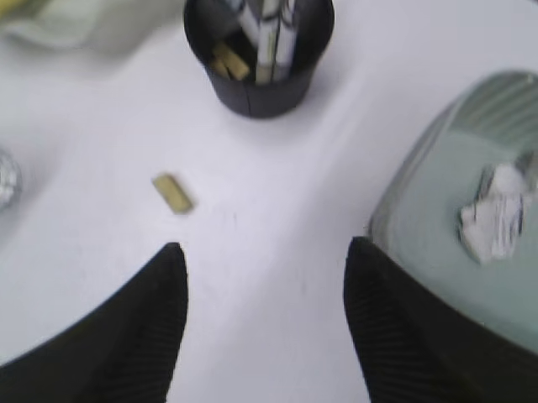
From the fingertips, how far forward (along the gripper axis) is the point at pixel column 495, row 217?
about 15.6 centimetres
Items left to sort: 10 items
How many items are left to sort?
There are 10 items left to sort.
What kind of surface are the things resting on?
A plain white surface
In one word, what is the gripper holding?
Nothing
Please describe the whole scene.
The blurry view looks down on a white surface, with two dark gripper fingers at the bottom edge. A black container holding some light and tan pieces is at the top, and a pale grey-green bowl-like container with something whitish inside is on the right. A small tan piece lies on the surface, and there is a shiny rounded thing at the left edge and some pale material at the top left.
